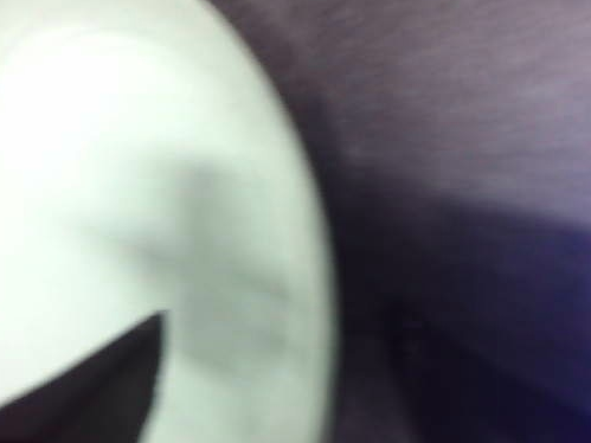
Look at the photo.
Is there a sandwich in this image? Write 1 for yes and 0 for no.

0

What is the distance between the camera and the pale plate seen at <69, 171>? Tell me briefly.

18.5 cm, roughly.

